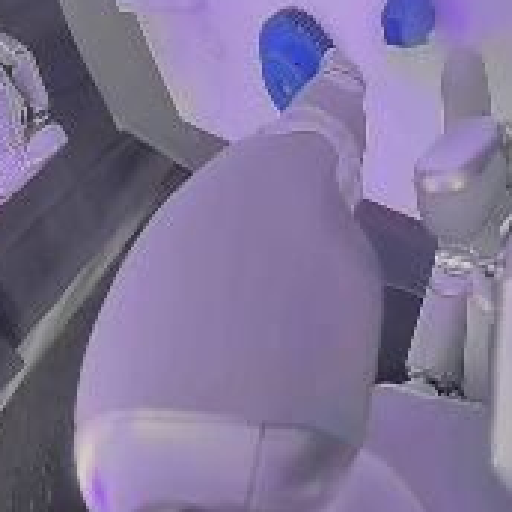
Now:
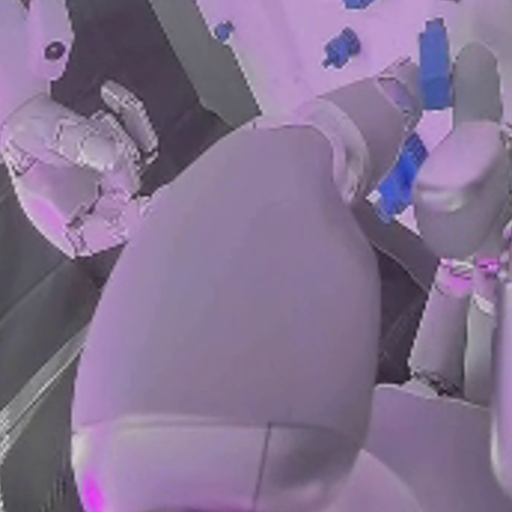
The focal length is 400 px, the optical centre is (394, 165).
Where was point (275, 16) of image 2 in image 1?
out of view
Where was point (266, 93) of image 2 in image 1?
[173, 66]
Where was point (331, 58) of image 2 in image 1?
out of view
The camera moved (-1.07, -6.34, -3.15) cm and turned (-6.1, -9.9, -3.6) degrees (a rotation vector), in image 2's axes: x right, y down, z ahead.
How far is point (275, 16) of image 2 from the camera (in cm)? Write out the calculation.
In image 1: out of view, so can't triangulate
Depth by eye ~ 25.5 cm
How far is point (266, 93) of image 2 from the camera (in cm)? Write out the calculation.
In image 1: (173, 66)
Lens distortion: too large to triangulate
Depth by eye ~ 38.6 cm
